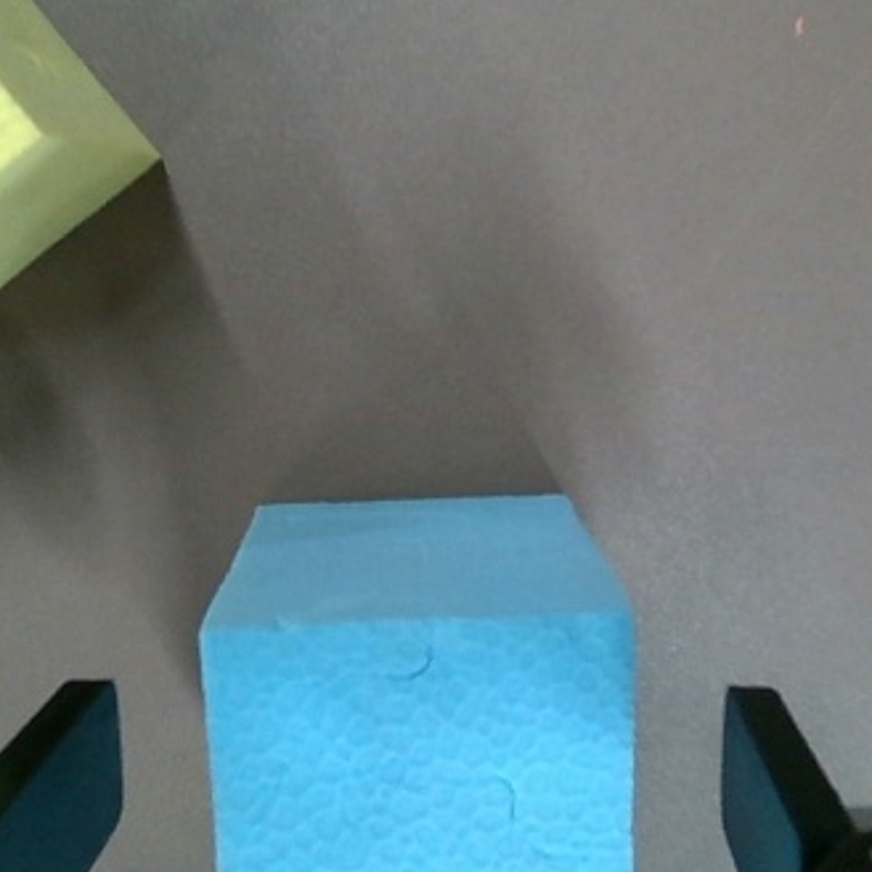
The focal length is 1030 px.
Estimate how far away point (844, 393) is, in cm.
20.3
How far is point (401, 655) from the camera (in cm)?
13.8
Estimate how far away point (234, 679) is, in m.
0.137
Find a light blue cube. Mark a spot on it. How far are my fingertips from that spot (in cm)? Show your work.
Where the fingertips would meet: at (421, 744), depth ≈ 16.4 cm
Light blue cube: at (420, 756), depth ≈ 14.0 cm
Forward = object depth - fingertip depth = 14.0 - 16.4 = -2.4 cm
Right of the fingertips ≈ 0.1 cm
Down from the fingertips ≈ -0.7 cm
Straight-line distance = sqrt(forward^2 + right^2 + down^2) = sqrt((-2.4)^2 + 0.1^2 + (-0.7)^2) = 2.5 cm
